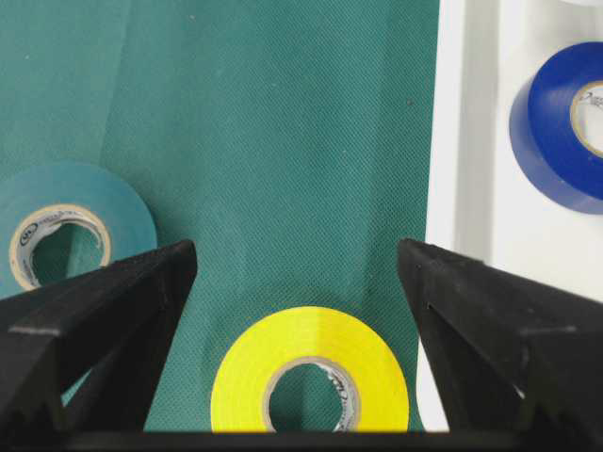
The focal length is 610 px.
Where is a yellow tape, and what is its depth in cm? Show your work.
Location: (245, 386)
Edges: (218, 369), (400, 368)
Size in pixels = √((400 − 218)² + (369 − 368)²) = 182 px
Actual size ≈ 6.8 cm
Depth = focal length × actual size / size in pixels = 610 × 6.8 / 182 = 22.8 cm
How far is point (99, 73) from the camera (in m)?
0.264
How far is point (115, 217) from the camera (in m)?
0.233
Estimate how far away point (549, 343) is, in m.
0.084
